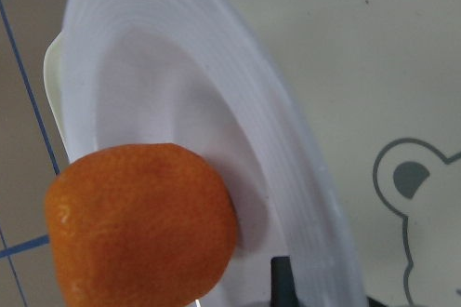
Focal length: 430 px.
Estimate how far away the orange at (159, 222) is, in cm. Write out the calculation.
Real span: about 8.2 cm
Opposite edges: (53, 258), (229, 199)
Apparent span = sqrt((229 - 53)^2 + (258 - 199)^2) = 186 px
Depth = focal length * real span / apparent span = 430 * 8.2 / 186 = 19.0 cm
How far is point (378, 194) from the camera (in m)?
0.192
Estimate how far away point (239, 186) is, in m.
0.224
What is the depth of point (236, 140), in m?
0.216
